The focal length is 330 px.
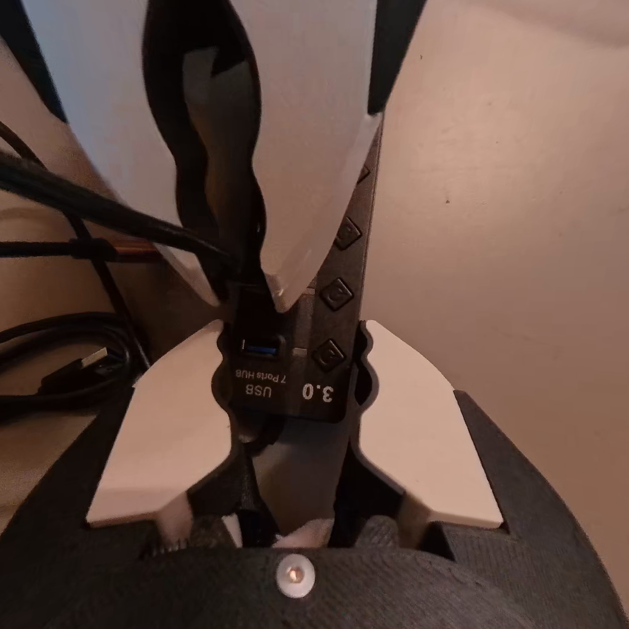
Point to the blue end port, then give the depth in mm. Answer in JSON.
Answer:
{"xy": [261, 345], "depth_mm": 122}

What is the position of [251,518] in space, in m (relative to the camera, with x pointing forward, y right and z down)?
(0.127, -0.026, 0.083)

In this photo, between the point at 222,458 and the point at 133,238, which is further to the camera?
the point at 133,238

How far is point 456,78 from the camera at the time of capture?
158 millimetres

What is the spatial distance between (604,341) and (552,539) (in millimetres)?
126

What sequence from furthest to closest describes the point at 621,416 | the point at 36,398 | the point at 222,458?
1. the point at 621,416
2. the point at 36,398
3. the point at 222,458

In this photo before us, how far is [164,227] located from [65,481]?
0.056 meters

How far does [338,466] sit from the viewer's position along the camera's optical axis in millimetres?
142

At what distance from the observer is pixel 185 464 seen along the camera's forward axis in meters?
0.067

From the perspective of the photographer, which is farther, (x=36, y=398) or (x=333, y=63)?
(x=36, y=398)

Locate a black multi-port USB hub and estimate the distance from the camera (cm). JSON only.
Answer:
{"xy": [332, 336], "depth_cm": 12.1}

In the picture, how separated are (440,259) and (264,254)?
9.4cm

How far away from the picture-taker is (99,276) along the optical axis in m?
0.147

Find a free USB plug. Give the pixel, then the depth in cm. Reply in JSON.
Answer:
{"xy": [92, 362], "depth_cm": 13.0}

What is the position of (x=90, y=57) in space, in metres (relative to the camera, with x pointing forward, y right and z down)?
(0.068, -0.044, -0.050)

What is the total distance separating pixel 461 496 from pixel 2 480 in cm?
19.0

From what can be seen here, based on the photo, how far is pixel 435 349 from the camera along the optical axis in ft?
0.485

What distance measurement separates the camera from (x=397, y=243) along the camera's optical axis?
0.152 meters

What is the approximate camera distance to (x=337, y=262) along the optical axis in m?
0.127

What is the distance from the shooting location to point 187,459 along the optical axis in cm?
6.8
